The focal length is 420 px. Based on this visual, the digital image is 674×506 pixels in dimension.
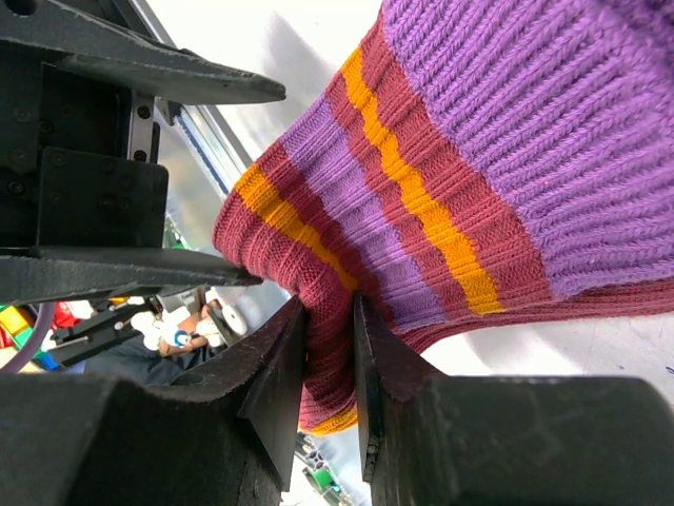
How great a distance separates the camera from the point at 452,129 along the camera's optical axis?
3.48 inches

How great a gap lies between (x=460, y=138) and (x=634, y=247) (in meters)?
0.04

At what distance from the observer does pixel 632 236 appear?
0.07 m

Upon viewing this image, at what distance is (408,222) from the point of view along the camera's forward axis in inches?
4.46

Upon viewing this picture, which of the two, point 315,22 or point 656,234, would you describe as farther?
point 315,22

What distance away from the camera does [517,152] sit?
80mm

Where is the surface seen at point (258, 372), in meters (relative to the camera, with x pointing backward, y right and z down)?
(-0.080, -0.017, 0.024)

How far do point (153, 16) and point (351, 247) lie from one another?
27.4 centimetres

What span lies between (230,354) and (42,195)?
0.406 ft

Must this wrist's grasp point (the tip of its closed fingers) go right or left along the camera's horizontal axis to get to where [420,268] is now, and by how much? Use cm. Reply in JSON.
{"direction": "right", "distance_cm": 2.6}

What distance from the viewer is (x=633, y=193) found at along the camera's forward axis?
68mm

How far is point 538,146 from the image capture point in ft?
0.25

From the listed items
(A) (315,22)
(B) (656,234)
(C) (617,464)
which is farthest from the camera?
(A) (315,22)

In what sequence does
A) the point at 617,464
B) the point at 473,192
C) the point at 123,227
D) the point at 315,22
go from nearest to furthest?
the point at 617,464 < the point at 473,192 < the point at 315,22 < the point at 123,227

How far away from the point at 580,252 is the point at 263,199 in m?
0.09

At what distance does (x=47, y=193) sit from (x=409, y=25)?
0.497 ft

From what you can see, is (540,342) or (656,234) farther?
(540,342)

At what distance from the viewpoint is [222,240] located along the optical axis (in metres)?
0.14

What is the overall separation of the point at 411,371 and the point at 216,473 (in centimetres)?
3.8

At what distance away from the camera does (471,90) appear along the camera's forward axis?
0.263 ft

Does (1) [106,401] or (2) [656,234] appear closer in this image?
(1) [106,401]

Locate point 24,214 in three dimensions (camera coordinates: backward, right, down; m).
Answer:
(-0.160, -0.125, -0.014)

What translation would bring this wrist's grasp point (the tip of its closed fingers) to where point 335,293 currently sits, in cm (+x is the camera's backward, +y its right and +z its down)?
(2.0, 0.2, -0.5)

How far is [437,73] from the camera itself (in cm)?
8.4

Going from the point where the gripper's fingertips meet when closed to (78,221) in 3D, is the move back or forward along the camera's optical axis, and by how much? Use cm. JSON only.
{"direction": "forward", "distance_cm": 2.0}

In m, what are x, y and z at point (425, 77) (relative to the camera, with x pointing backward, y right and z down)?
(-0.086, 0.017, -0.036)

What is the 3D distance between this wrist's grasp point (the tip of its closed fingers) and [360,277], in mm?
19
